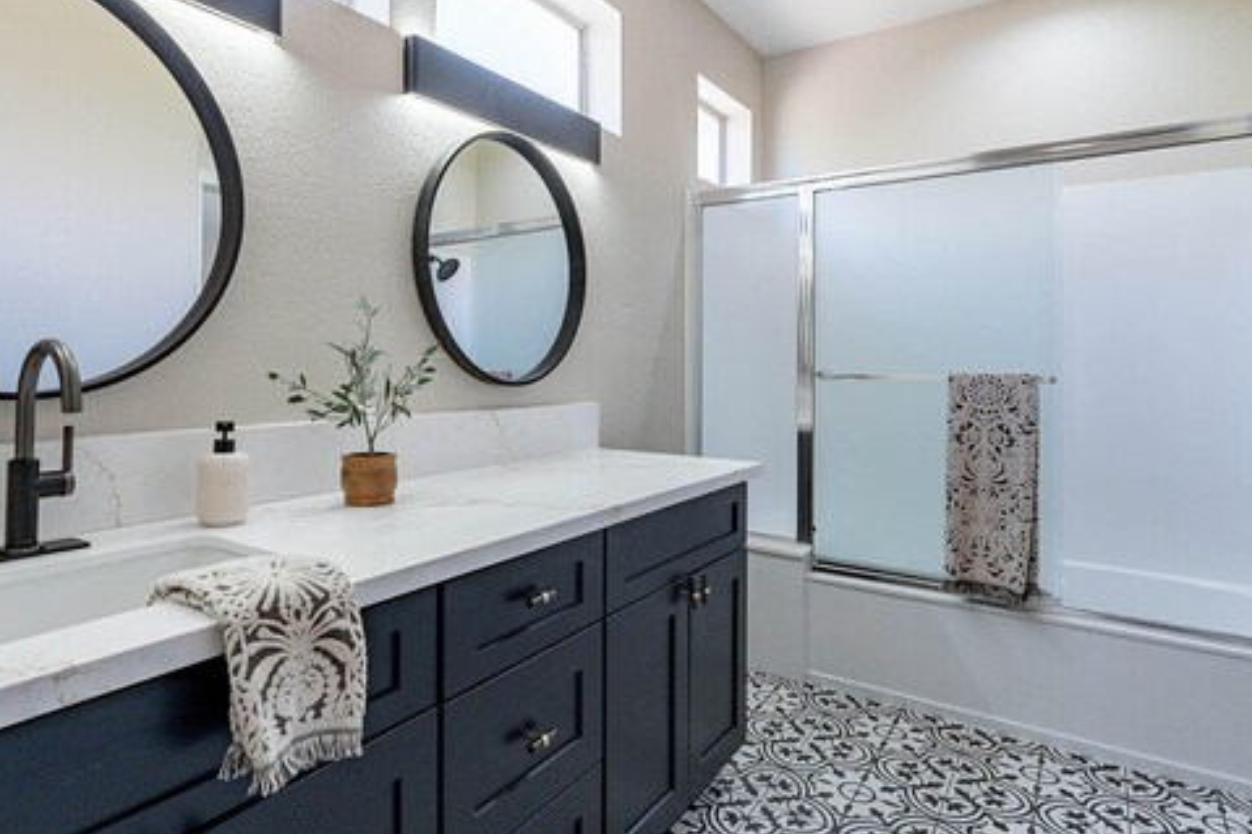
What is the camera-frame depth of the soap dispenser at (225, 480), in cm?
133.1
